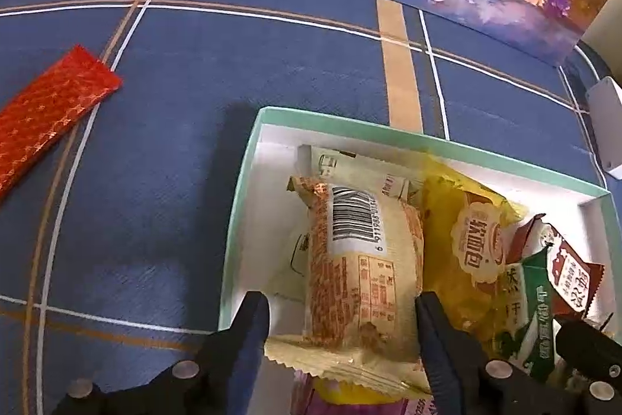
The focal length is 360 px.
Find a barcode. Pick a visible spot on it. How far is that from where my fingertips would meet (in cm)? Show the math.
Where the fingertips would meet: at (337, 301), depth: about 13.1 cm
Barcode: at (355, 208), depth: about 14.7 cm
Forward = object depth - fingertip depth = 14.7 - 13.1 = 1.6 cm
Right of the fingertips: about 0.7 cm
Down from the fingertips: about -3.4 cm
Straight-line distance = sqrt(forward^2 + right^2 + down^2) = sqrt(1.6^2 + 0.7^2 + (-3.4)^2) = 3.8 cm
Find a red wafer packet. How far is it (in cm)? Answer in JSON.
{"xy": [51, 104], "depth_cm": 16.4}
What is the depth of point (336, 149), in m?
0.208
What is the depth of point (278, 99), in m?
0.222
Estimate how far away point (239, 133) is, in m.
0.205
